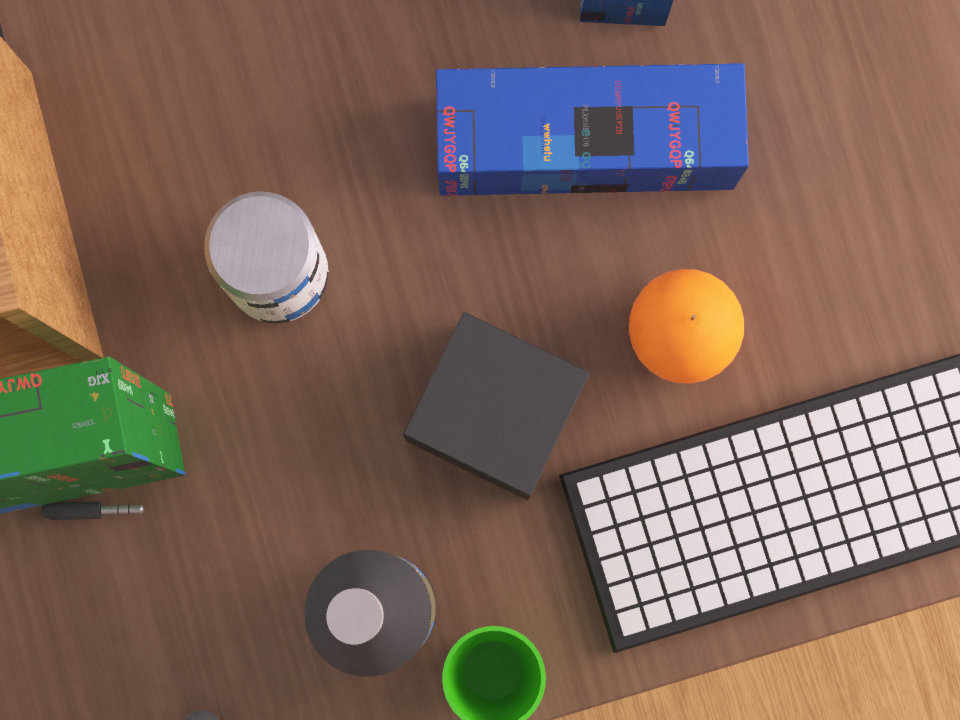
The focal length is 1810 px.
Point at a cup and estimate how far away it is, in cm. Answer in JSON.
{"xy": [494, 675], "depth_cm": 126.4}
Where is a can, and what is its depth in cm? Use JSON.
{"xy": [266, 257], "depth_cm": 119.3}
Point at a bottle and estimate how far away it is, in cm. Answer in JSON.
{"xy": [369, 612], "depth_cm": 97.5}
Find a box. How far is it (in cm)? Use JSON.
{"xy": [495, 405], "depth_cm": 122.7}
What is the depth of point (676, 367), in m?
1.24
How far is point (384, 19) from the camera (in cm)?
132.6
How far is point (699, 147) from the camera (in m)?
1.24
